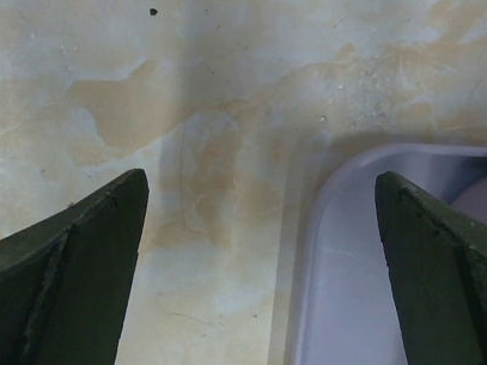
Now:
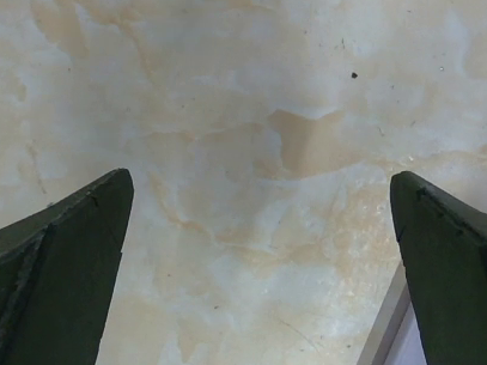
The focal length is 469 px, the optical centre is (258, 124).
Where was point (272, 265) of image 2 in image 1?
hidden
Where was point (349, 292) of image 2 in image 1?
[236, 260]
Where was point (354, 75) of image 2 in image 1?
[154, 12]
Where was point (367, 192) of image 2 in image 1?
[217, 144]
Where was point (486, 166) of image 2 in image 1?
[352, 72]
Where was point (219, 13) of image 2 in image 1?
out of view
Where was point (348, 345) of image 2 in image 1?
[255, 315]
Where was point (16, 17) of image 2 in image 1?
out of view
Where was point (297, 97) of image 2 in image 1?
[92, 59]
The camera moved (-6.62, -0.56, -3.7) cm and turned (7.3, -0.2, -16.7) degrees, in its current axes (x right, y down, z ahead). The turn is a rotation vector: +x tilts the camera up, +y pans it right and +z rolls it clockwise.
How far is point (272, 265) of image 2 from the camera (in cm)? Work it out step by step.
In image 1: hidden, so can't triangulate
Depth ≈ 20.3 cm
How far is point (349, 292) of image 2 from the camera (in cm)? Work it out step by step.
In image 1: (236, 260)
Lens distortion: small
Corrected for the turn = (236, 260) rotated by (-7.3, 0.2, 16.7) degrees = (188, 314)
Parallax in x = 188 − 349 = -161 px
Pixels from centre = 188 − 258 = -70 px
Depth = (focal length × move right − pixels from centre × move ahead) / parallax = (469 × (-6.62) − (-70) × (-3.7)) / (-161) = (-3104.78 − 259) / (-161) = -3363.78 / (-161) = 20.9 cm
